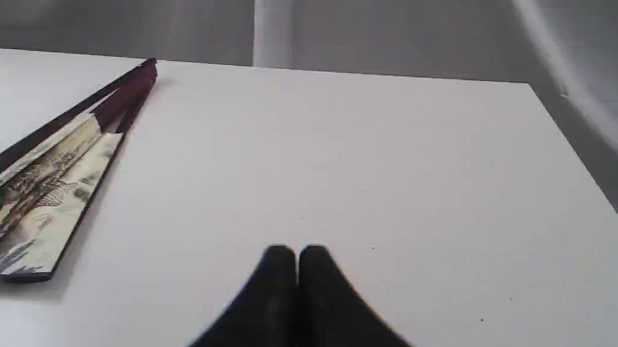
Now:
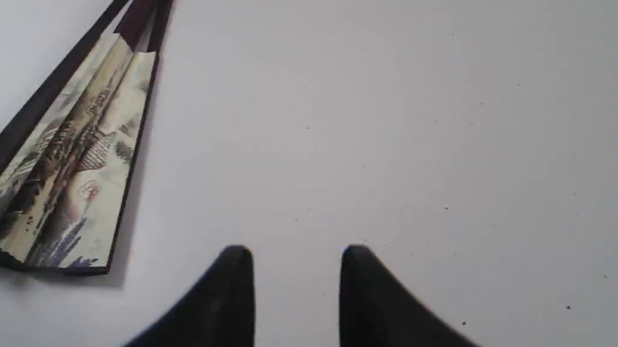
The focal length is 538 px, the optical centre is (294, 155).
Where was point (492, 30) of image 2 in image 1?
[408, 138]
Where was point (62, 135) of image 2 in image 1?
[27, 174]
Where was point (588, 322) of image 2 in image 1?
[502, 331]
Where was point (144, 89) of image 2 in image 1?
[107, 156]
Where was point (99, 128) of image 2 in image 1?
[61, 179]
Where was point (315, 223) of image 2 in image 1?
[256, 255]
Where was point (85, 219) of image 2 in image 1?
[35, 239]
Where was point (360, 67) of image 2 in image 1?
[301, 153]
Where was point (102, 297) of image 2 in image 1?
[39, 306]
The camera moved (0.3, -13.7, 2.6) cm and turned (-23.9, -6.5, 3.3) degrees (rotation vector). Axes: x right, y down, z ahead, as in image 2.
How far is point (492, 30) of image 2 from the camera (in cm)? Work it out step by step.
In image 1: (408, 138)
Lens distortion: small
Corrected for the turn = (408, 138) rotated by (23.9, 6.5, -3.3) degrees = (483, -119)
Disparity in y = -119 − 30 = -149 px
Pixels from centre = -119 − 155 = -274 px
Depth = (focal length × move down − pixels from centre × move ahead) ÷ disparity = (538 × (-13.7) − (-274) × 2.6) ÷ (-149) = (-7370.6 − (-712.4)) ÷ (-149) = -6658.2 ÷ (-149) = 44.7 cm
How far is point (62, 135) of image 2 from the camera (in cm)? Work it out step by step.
In image 1: (27, 174)
Lens distortion: small
Corrected for the turn = (27, 174) rotated by (23.9, 6.5, -3.3) degrees = (80, -42)
Disparity in y = -42 − 135 = -177 px
Pixels from centre = -42 − 155 = -197 px
Depth = (focal length × move down − pixels from centre × move ahead) ÷ disparity = (538 × (-13.7) − (-197) × 2.6) ÷ (-177) = (-7370.6 − (-512.2)) ÷ (-177) = -6858.4 ÷ (-177) = 38.7 cm
